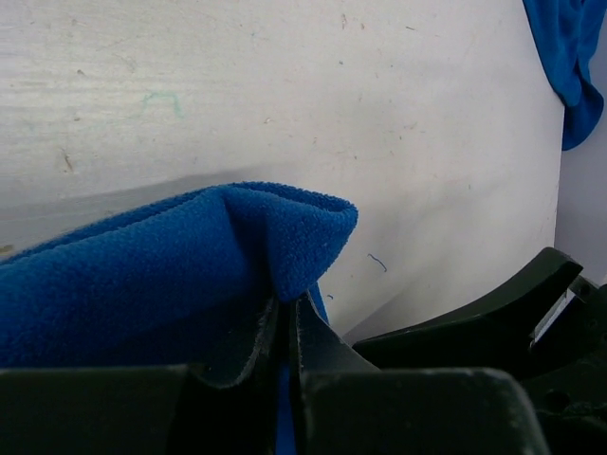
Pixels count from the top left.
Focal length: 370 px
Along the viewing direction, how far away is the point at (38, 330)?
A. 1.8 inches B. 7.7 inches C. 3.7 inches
C
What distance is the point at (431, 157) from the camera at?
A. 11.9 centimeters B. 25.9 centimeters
B
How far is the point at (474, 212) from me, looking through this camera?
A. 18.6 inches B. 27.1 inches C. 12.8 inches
C
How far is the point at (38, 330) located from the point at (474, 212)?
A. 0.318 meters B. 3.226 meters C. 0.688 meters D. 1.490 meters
A
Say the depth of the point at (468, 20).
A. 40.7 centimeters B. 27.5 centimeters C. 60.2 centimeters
B
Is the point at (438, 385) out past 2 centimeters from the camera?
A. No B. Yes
B
